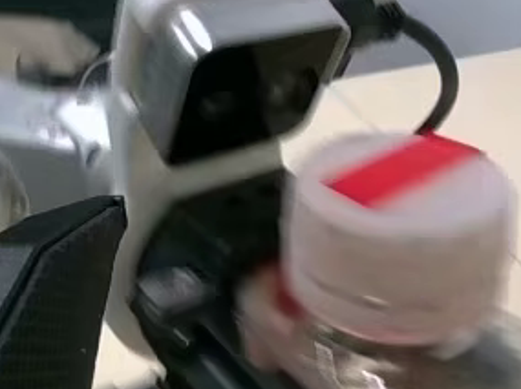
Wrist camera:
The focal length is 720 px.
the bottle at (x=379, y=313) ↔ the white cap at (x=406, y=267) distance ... 0.9 cm
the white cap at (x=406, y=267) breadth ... 3.6 cm
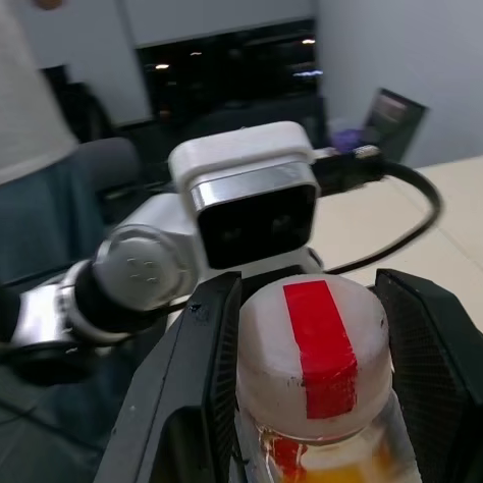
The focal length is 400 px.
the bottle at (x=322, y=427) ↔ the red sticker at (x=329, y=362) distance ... 1.7 cm
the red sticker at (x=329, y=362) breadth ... 1.0 cm
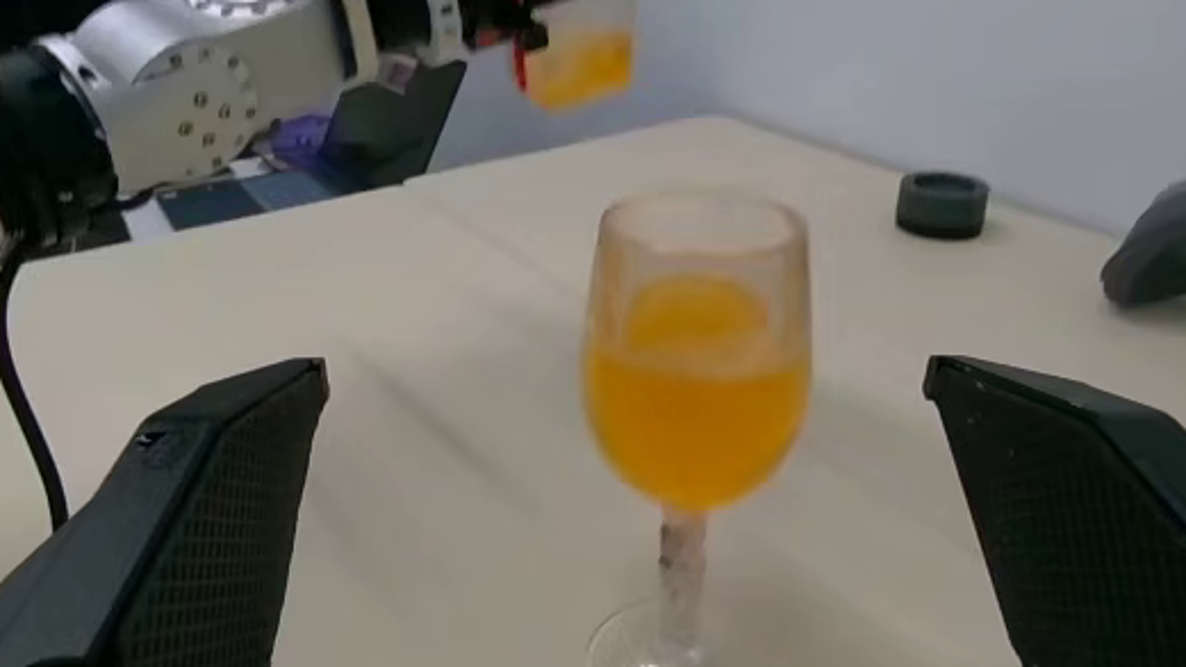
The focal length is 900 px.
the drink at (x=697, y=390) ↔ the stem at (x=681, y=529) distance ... 5.9 cm
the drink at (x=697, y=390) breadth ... 5.8 cm
